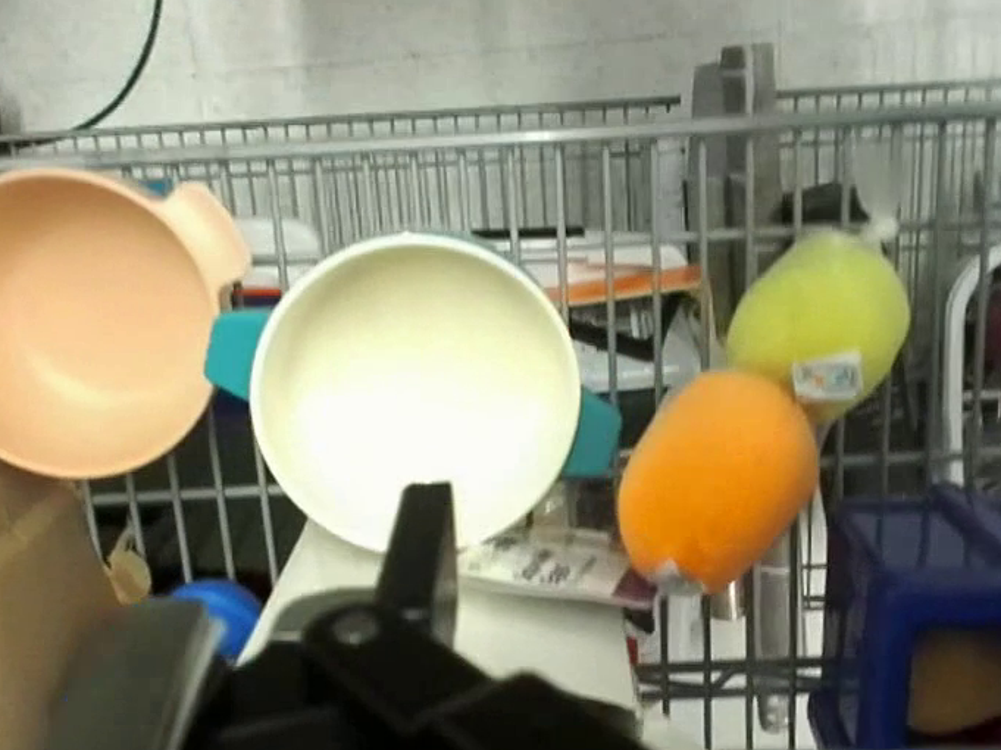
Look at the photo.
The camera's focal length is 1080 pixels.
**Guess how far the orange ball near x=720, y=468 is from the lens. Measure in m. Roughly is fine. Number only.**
0.37

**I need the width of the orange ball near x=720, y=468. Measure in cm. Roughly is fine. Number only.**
8

